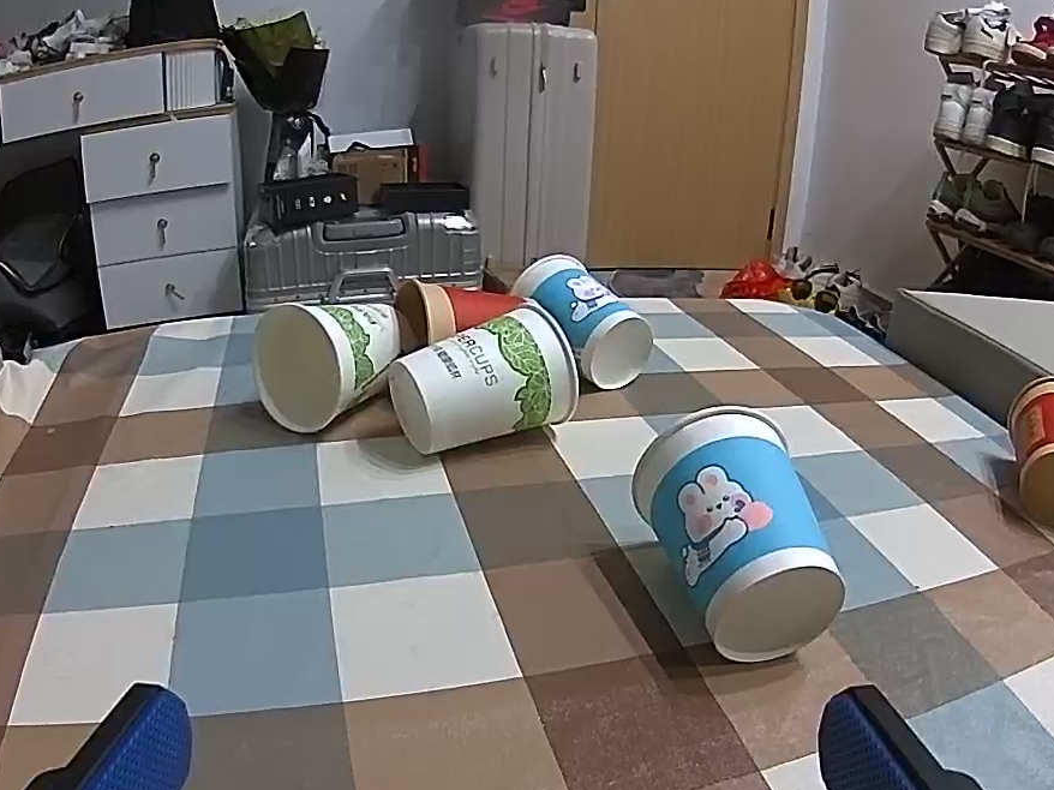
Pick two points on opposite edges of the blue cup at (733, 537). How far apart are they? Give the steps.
Actual span ≈ 5.7 cm
Endpoints: (674, 571), (807, 496)
Span in the image = √((807 - 674)² + (571 - 496)²) = 153 px
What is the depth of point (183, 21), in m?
1.257
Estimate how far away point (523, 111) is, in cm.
148.6
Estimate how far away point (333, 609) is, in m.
0.281
